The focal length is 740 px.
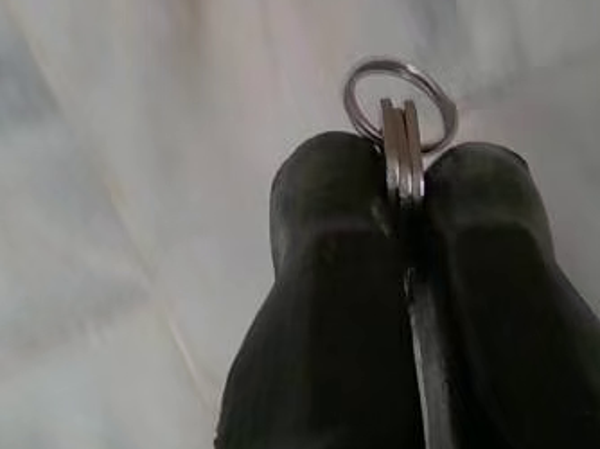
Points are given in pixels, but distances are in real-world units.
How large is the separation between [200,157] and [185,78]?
72mm

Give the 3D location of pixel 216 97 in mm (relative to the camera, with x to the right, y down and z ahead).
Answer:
(-75, -114, 653)

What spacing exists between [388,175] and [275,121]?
22.71 inches

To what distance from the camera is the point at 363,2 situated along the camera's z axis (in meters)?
0.640

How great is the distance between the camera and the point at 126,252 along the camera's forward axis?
2.201 ft

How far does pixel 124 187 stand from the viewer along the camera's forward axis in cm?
66.4

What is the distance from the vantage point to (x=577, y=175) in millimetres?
657

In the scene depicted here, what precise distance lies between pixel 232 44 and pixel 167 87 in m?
0.069

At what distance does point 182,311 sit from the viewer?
67.8 cm

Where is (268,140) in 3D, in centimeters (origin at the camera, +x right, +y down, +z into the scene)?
(-2.8, -7.6, 65.7)

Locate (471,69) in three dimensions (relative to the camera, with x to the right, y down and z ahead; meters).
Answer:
(0.156, -0.141, 0.646)

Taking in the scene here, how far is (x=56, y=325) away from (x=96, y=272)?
0.060m

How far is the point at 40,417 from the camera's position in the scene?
2.272ft

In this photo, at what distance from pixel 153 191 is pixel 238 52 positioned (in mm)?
145

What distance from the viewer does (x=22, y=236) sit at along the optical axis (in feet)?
2.202

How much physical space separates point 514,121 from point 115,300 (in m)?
0.396

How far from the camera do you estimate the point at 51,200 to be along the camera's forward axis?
2.186ft

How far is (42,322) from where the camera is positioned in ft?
2.233
